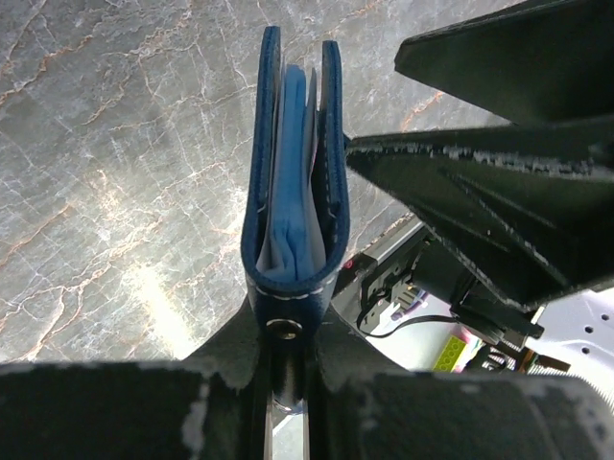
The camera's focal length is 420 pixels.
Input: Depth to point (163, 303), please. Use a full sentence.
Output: The scene depth at point (163, 303) is 24.7 cm.
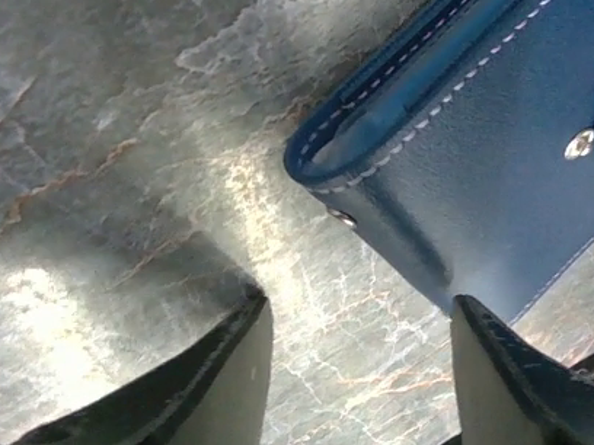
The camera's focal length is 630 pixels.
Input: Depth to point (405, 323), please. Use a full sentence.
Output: The scene depth at point (405, 323) is 19.2 cm.
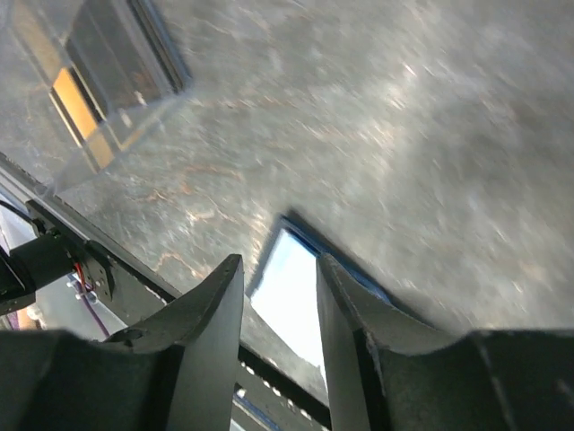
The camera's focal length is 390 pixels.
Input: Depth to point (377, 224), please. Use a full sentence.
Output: The scene depth at point (377, 224) is 21.6 cm.
